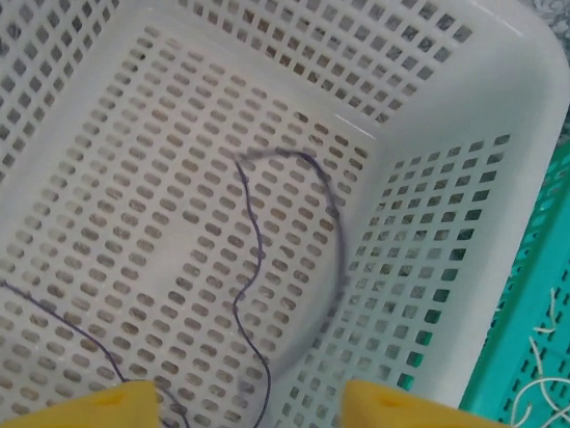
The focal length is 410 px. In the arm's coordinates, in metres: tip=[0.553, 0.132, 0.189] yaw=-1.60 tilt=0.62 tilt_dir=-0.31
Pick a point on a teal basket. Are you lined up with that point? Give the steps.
Teal basket: at (506, 368)
Going straight down, the gripper lands at: (198, 344)
Error right in the image ≈ 0.121 m
Error up in the image ≈ -0.003 m
Image right, in the arm's axes = (cos(yaw), sin(yaw)) = (cos(-1.60), sin(-1.60)) = (-0.029, -1.000)
Image up, in the arm's axes = (-sin(yaw), cos(yaw)) = (1.000, -0.029)
Move = error right × image right + error up × image up = 0.121 × (-0.029, -1.000) + (-0.003) × (1.000, -0.029) = (-0.007, -0.121) m
Target = tip + move = (0.553, 0.132) + (-0.007, -0.121) = (0.546, 0.011) m
Length of the move = √((-0.007)² + (-0.121)²) = 0.121 m
Lined up (within 0.02 m)? 0.121 ≥ 0.02, so no
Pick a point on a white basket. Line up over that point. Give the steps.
White basket: at (75, 129)
Going straight down, the gripper lands at: (198, 344)
Error right in the image ≈ -0.077 m
Error up in the image ≈ 0.129 m
Image right, in the arm's axes = (cos(yaw), sin(yaw)) = (cos(-1.60), sin(-1.60)) = (-0.029, -1.000)
Image up, in the arm's axes = (-sin(yaw), cos(yaw)) = (1.000, -0.029)
Move = error right × image right + error up × image up = -0.077 × (-0.029, -1.000) + 0.129 × (1.000, -0.029) = (0.131, 0.073) m
Target = tip + move = (0.553, 0.132) + (0.131, 0.073) = (0.684, 0.205) m
Length of the move = √(0.131² + 0.073²) = 0.150 m
Lined up already (within 0.02 m)? 0.150 ≥ 0.02, so no
